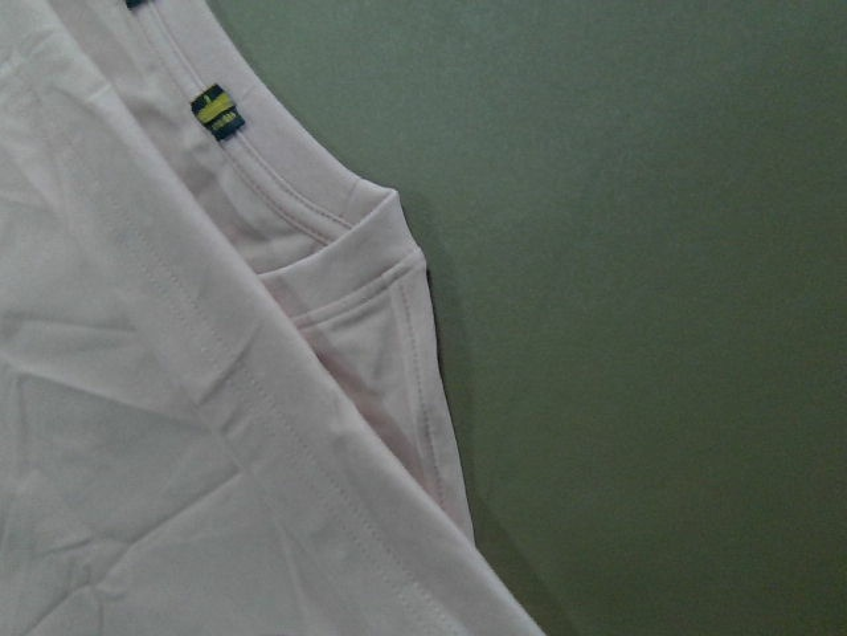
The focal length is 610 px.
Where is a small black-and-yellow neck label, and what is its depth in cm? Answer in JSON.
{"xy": [213, 106], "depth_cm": 19.7}
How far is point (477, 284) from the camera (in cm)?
18.4
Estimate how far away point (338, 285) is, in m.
0.189
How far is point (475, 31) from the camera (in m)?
0.186
